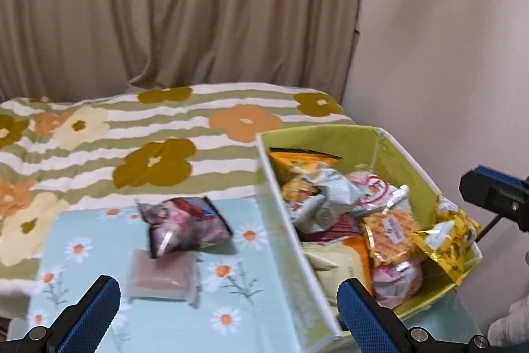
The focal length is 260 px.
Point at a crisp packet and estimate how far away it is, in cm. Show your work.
Location: (181, 223)
Edge pixels: (148, 230), (221, 216)
Size in pixels = √((221 − 148)² + (230 − 216)²) = 74 px
Physical size ≈ 10.3 cm
Depth = focal length × physical size ÷ size in pixels = 260 × 10.3 ÷ 74 = 36.2 cm
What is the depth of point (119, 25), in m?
1.039
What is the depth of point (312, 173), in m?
0.306
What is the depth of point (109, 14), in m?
0.959
